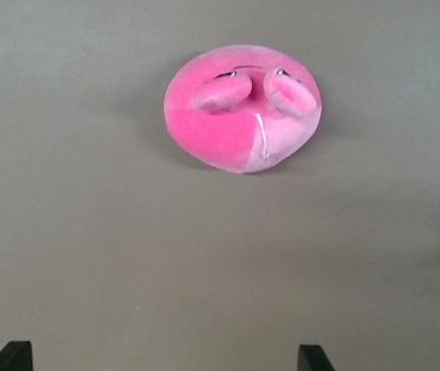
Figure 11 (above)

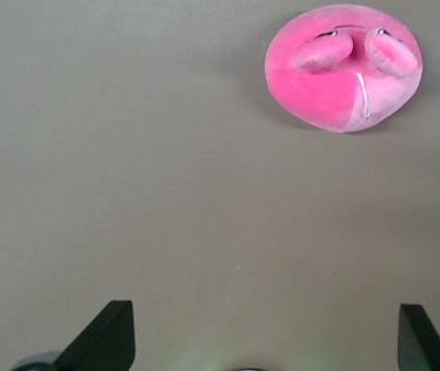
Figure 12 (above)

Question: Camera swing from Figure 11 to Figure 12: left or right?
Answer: left

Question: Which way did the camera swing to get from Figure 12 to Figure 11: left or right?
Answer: right

